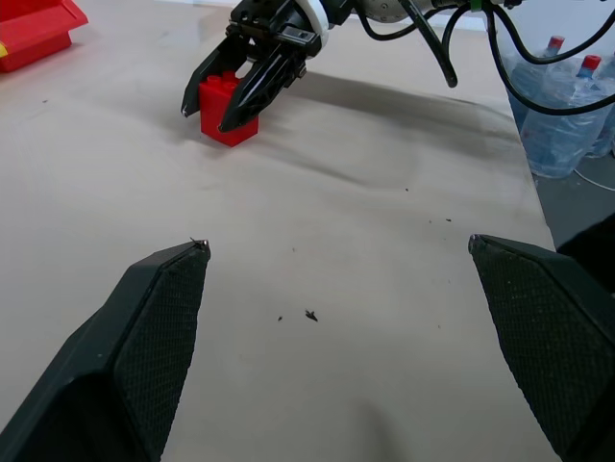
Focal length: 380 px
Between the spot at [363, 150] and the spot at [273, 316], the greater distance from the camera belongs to the spot at [363, 150].
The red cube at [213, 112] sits 26.8 centimeters from the camera.
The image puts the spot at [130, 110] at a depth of 30.5 centimeters.
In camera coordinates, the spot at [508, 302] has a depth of 8.5 centimeters.
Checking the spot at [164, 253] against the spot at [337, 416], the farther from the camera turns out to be the spot at [337, 416].
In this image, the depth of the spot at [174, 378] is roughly 7.6 centimeters.
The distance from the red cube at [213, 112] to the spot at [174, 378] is 22.7 centimeters.
